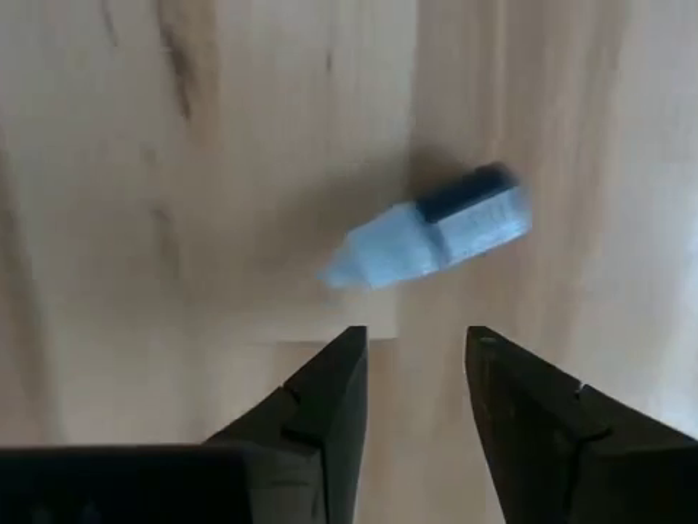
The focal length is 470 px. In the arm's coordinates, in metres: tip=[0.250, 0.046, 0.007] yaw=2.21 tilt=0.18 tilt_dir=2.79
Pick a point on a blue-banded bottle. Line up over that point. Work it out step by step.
Blue-banded bottle: pixel (435, 236)
Going straight down, the gripper lands at: (405, 313)
Error right in the image ≈ 0.001 m
Error up in the image ≈ 0.025 m
Image right, in the arm's axes = (cos(yaw), sin(yaw)) = (cos(2.21), sin(2.21)) = (-0.597, 0.803)
Image up, in the arm's axes = (-sin(yaw), cos(yaw)) = (-0.803, -0.597)
Move = error right * image right + error up * image up = 0.001 * (-0.597, 0.803) + 0.025 * (-0.803, -0.597) = (-0.021, -0.014) m
Target = tip + move = (0.250, 0.046) + (-0.021, -0.014) = (0.229, 0.032) m
Distance to move = sqrt((-0.021)^2 + (-0.014)^2) = 0.025 m
Already lined up (within 0.02 m)? 0.025 >= 0.02, so no
